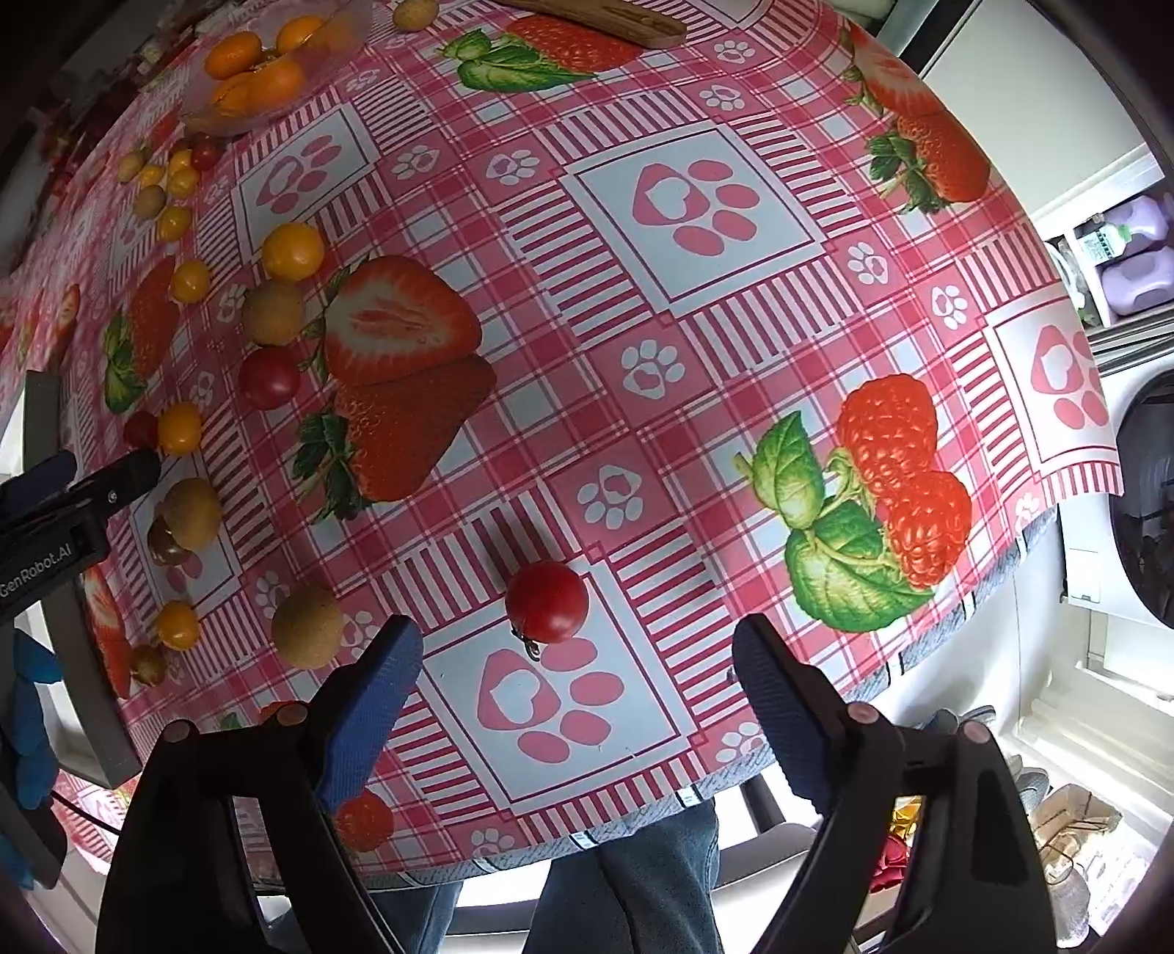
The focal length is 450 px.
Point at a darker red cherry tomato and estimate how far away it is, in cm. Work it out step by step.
Location: (544, 594)
Edges: (505, 602), (588, 602)
Apparent size = 588 - 505 = 83 px
True size ≈ 2.2 cm
Distance = focal length × true size / apparent size = 450 × 2.2 / 83 = 11.9 cm
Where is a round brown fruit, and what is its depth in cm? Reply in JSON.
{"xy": [307, 624], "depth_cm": 12.0}
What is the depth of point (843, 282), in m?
0.126
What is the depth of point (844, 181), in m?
0.122
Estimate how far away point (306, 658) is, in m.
0.119
